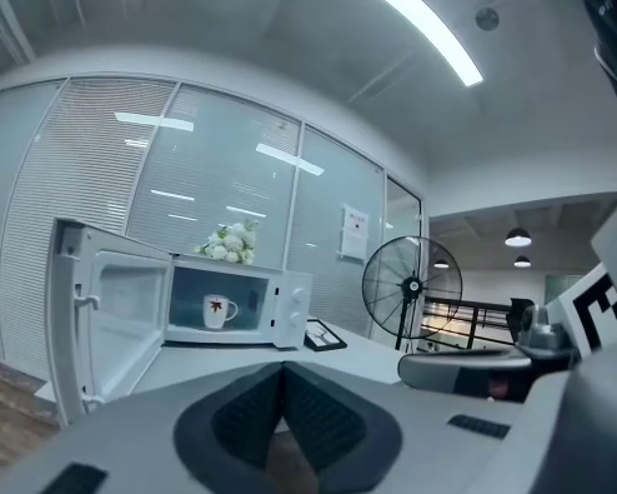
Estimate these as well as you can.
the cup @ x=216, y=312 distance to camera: 47 cm
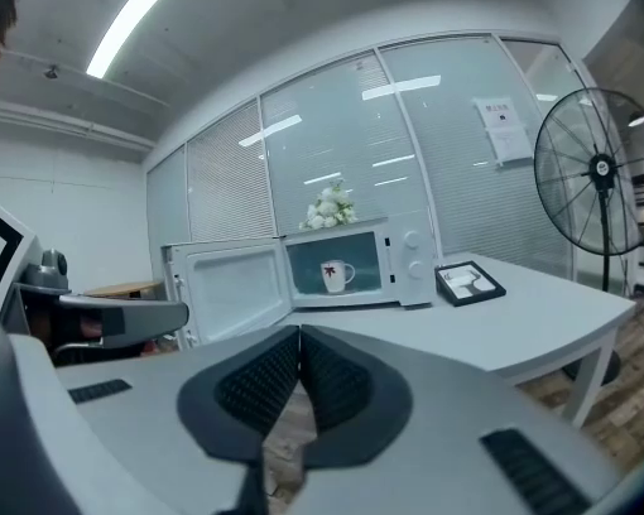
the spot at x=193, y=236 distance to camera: 173 cm
